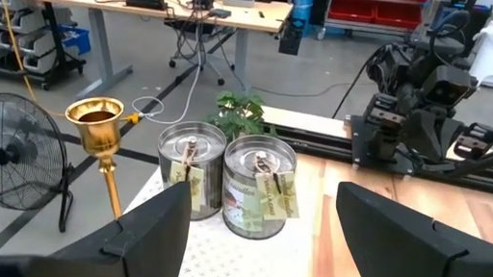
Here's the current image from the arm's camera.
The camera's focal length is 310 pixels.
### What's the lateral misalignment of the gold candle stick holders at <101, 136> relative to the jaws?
91 mm to the left

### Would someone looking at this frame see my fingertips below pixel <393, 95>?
Yes

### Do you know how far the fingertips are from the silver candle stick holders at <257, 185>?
Around 189 mm

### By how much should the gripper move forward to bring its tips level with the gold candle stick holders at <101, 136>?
Around 78 mm

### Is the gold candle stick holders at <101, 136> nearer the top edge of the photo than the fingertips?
Yes

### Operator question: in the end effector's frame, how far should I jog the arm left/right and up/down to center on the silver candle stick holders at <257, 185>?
7 mm to the right and 82 mm down

